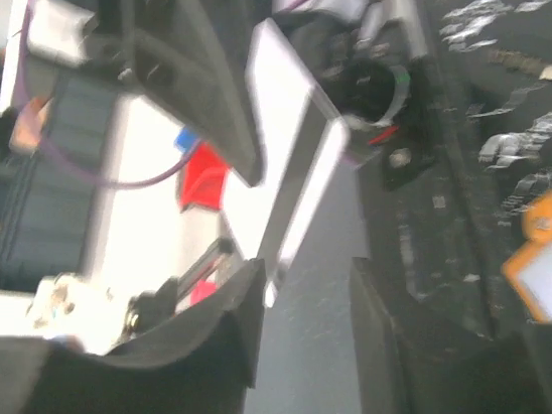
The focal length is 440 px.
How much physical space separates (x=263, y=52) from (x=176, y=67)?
53 mm

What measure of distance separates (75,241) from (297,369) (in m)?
2.063

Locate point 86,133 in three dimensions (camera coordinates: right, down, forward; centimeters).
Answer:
(-103.4, -40.4, 248.4)

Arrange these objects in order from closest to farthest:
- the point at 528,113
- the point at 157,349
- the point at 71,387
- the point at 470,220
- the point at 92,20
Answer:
the point at 71,387
the point at 157,349
the point at 92,20
the point at 528,113
the point at 470,220

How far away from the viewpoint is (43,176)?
2.365 meters

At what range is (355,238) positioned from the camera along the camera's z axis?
47.5 cm

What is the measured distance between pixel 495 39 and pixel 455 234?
0.540 feet

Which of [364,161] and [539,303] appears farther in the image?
[364,161]

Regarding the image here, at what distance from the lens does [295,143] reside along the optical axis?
124 millimetres

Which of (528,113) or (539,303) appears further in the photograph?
(528,113)

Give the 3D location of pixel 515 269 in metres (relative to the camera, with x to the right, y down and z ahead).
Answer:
(0.165, 0.043, 0.286)

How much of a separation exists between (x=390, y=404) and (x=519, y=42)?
335mm

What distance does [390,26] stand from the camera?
0.490 metres

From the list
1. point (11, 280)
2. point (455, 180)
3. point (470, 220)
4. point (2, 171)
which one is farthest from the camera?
point (2, 171)

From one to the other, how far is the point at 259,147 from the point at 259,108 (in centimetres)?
1.3

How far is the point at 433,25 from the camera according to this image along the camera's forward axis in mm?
422

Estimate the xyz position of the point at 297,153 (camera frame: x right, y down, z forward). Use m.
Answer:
(0.006, -0.015, 0.123)

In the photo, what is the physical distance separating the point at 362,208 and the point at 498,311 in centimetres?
19.9

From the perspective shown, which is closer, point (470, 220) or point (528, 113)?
point (528, 113)

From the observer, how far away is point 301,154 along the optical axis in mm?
122

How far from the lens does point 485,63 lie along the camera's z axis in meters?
0.351

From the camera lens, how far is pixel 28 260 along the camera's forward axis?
2.233 m

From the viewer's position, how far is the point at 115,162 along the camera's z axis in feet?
8.140
